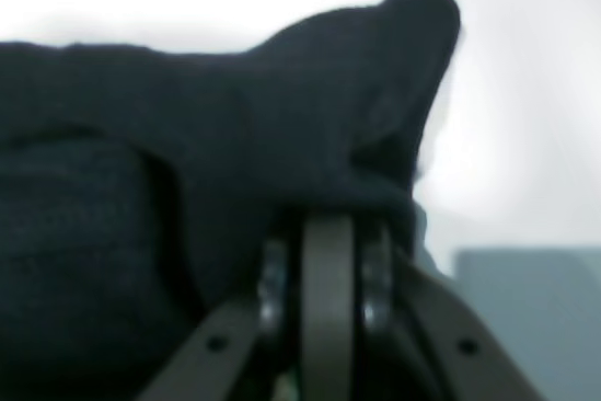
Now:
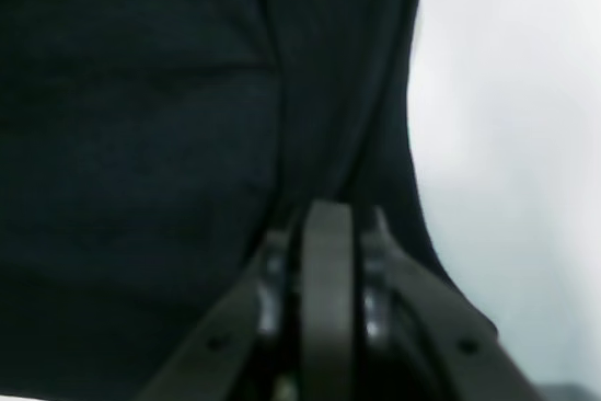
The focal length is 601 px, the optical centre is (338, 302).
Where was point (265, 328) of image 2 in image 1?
on the gripper
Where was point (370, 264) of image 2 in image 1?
on the gripper
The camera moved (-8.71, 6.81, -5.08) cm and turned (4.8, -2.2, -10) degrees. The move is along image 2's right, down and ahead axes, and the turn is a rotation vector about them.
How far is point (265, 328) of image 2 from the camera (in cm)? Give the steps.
In image 1: it moves with the camera, so can't triangulate
Depth by eye ≈ 8.9 cm
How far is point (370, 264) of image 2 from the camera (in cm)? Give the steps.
In image 1: it moves with the camera, so can't triangulate
Depth by eye ≈ 9.8 cm
